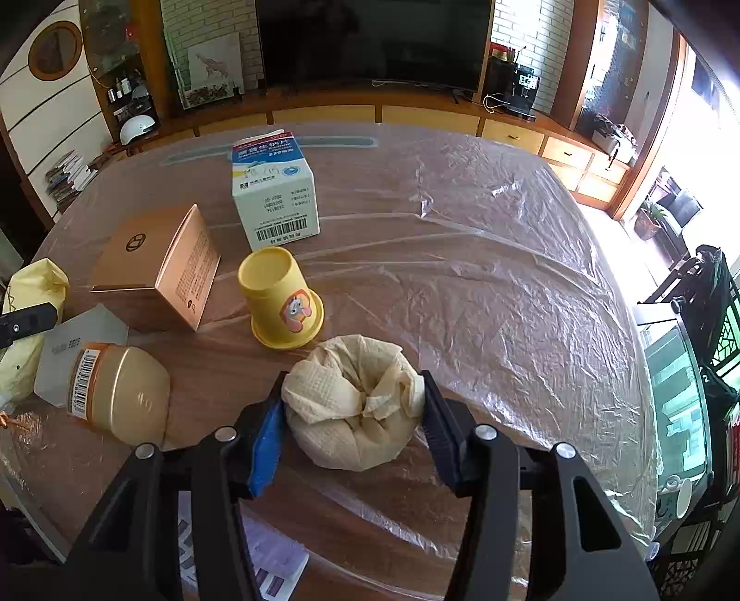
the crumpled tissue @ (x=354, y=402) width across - 0.053 metres
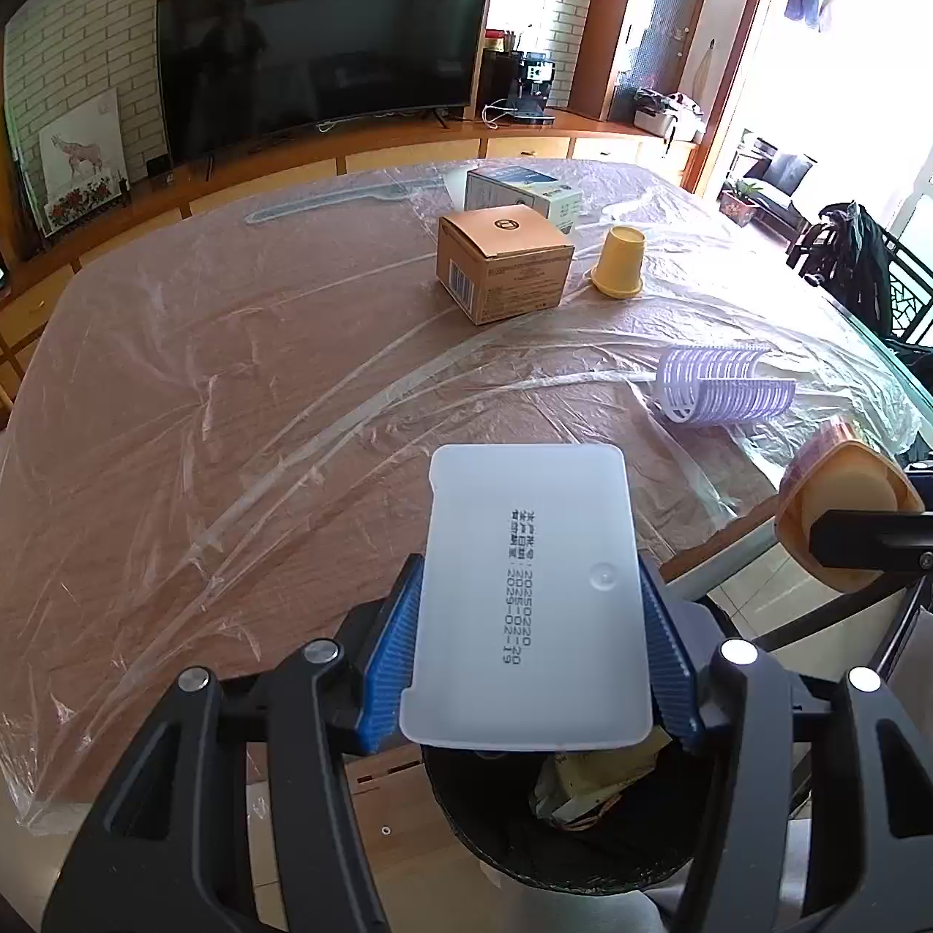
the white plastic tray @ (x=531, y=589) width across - 0.051 metres
